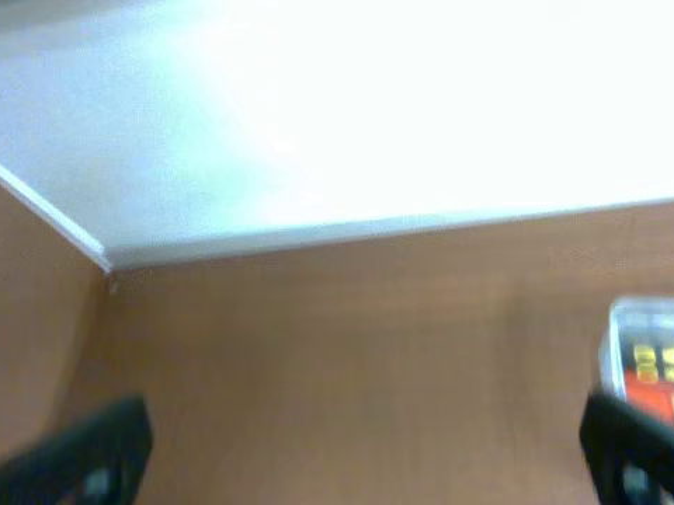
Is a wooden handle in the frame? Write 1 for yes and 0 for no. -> 0
Could you figure out which of pixel [624, 386] and pixel [135, 392] is farther away? -> Pixel [135, 392] is the more distant one.
How much larger is the depth of pixel [336, 285] than that of the white wall at pixel [409, 114]? -> Around 16.1 centimetres deeper.
